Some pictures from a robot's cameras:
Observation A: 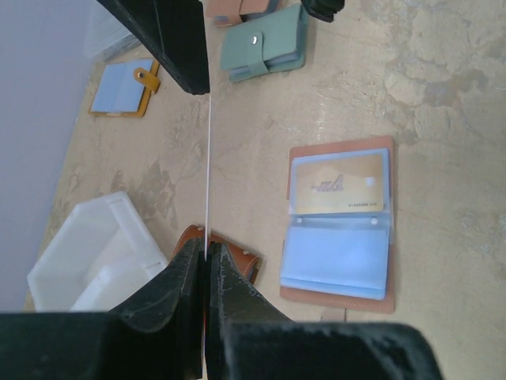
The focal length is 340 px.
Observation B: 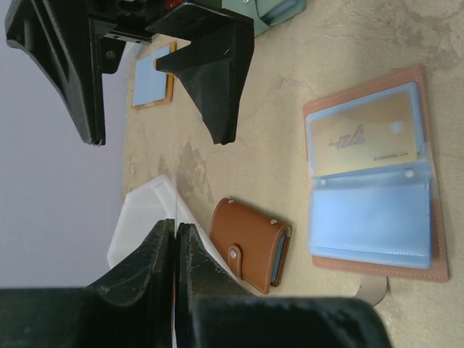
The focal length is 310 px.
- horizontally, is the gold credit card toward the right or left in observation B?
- Right.
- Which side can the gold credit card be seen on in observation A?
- Right.
